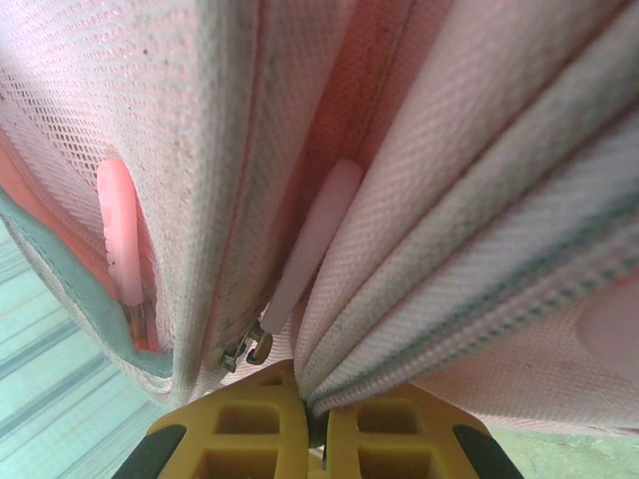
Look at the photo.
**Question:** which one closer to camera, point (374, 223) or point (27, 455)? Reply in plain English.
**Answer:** In this photo, of point (374, 223) and point (27, 455), the one closer to the camera is point (374, 223).

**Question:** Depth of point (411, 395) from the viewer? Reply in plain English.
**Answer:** In this image, the depth of point (411, 395) is roughly 7.2 cm.

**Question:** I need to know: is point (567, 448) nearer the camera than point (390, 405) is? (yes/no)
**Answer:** No

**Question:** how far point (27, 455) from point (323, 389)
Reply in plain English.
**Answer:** The distance from point (27, 455) to point (323, 389) is 69.5 cm.

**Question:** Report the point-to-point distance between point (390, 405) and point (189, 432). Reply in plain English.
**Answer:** The vector from point (390, 405) to point (189, 432) has a length of 3.5 cm.

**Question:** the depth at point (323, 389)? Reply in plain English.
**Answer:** In this image, the depth of point (323, 389) is roughly 6.8 cm.

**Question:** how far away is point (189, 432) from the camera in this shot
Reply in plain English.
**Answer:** Point (189, 432) sits 6.1 cm from the camera.

